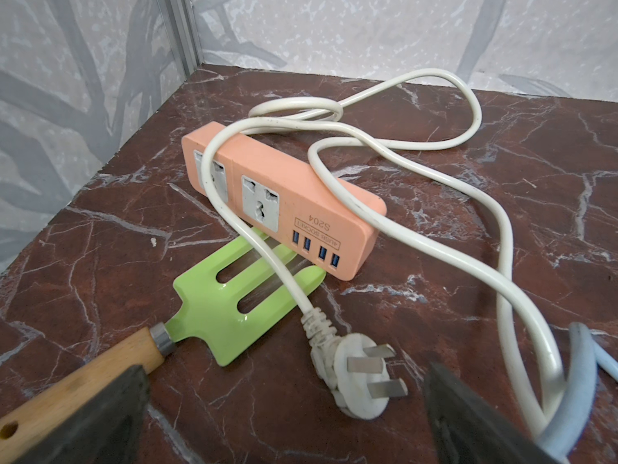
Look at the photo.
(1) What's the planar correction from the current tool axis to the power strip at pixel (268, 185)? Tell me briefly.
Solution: Move the gripper 1.1 cm left and 2.6 cm up.
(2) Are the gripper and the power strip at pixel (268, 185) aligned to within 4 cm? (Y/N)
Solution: Y
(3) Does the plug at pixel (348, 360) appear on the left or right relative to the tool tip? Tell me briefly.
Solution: The plug at pixel (348, 360)? right.
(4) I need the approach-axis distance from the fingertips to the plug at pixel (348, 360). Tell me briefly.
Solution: Roughly 2.8 cm.
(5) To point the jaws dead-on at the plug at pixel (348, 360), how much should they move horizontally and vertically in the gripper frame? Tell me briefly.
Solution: It's 3.0 cm right and 2.6 cm down.
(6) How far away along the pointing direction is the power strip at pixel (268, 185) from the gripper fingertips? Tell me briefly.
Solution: 11.0 cm ahead.
